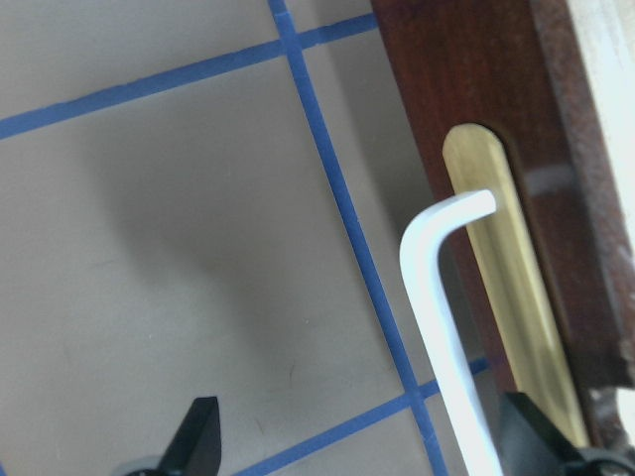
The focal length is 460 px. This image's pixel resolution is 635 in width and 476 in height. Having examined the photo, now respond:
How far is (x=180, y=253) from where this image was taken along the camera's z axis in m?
0.270

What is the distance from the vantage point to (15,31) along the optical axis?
24.6cm

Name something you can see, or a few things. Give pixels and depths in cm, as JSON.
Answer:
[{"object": "handle", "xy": [437, 328], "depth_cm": 13.7}]

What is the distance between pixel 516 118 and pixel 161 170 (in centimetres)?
20.4

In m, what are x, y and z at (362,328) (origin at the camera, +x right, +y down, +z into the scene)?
(0.028, 0.058, 0.299)

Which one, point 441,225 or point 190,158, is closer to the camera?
point 441,225

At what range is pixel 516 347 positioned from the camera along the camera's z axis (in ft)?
0.519

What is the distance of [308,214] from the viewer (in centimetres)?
28.7

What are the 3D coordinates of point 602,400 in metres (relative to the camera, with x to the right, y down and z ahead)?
(0.081, 0.046, 0.131)

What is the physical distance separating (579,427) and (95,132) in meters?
0.264

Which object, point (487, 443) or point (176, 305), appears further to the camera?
point (176, 305)

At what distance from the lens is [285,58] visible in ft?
0.919

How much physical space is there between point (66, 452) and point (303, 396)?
139 millimetres

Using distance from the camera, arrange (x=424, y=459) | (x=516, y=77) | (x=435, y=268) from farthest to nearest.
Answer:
(x=424, y=459) → (x=435, y=268) → (x=516, y=77)

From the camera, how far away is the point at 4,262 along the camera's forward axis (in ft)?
0.819

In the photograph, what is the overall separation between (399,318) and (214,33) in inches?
8.29

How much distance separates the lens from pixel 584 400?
138mm

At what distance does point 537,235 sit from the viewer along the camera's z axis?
13.0cm
